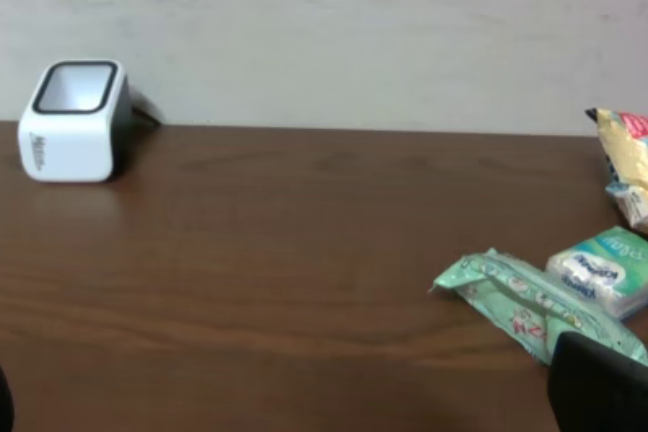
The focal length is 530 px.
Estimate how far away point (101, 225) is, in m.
0.443
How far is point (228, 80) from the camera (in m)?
0.590
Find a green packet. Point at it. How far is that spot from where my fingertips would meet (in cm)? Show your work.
Where the fingertips would meet: pixel (264, 396), depth ≈ 9.5 cm
Green packet: pixel (515, 294), depth ≈ 30.7 cm
Forward = object depth - fingertip depth = 30.7 - 9.5 = 21.2 cm
Right of the fingertips ≈ 14.6 cm
Down from the fingertips ≈ 1.9 cm
Total distance = √(forward² + right² + down²) = √(21.2² + 14.6² + 1.9²) = 25.8 cm
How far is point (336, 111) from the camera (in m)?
0.593
